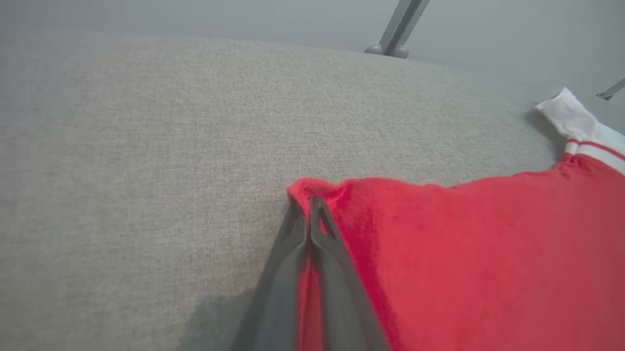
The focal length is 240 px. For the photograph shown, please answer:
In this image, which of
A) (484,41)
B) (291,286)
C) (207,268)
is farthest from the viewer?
(484,41)

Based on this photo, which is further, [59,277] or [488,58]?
[488,58]

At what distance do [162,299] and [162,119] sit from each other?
0.091 meters

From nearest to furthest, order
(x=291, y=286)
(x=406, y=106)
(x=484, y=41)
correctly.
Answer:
(x=291, y=286) → (x=406, y=106) → (x=484, y=41)

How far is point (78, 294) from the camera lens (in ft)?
0.253

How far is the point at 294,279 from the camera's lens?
0.068m

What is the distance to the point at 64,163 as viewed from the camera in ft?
0.327

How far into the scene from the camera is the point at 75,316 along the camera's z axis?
0.242 feet

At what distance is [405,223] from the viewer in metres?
0.116

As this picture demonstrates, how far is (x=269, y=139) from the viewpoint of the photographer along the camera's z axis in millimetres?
135

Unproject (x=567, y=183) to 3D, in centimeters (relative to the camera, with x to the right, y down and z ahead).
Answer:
(18.6, -0.2, 16.8)

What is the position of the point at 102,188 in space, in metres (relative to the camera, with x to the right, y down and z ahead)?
(-0.089, 0.001, 0.098)

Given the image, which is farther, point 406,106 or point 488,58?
point 488,58

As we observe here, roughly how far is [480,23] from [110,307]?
76.2cm

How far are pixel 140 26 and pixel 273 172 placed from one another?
0.438 metres

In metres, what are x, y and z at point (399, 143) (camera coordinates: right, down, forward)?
(0.058, -0.029, 0.161)

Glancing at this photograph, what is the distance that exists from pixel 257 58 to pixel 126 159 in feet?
0.396

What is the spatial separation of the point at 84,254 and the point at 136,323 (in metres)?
0.033

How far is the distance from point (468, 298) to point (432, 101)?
165 millimetres

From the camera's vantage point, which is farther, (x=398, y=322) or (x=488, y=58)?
(x=488, y=58)

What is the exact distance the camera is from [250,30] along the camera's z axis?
0.425 metres

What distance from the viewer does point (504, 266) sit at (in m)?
0.118

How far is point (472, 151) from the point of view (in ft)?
0.584
